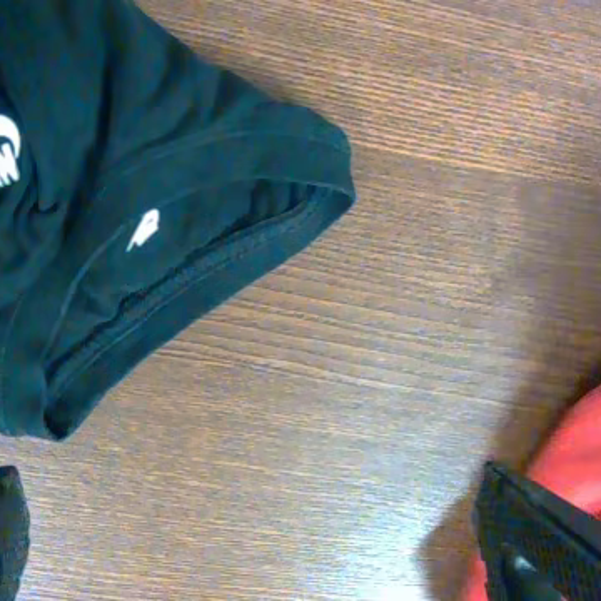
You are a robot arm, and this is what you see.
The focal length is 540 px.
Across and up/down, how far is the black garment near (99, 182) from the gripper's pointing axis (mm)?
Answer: 58 to the left, 23 up
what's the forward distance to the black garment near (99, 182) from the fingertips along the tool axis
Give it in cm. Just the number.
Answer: 13.0
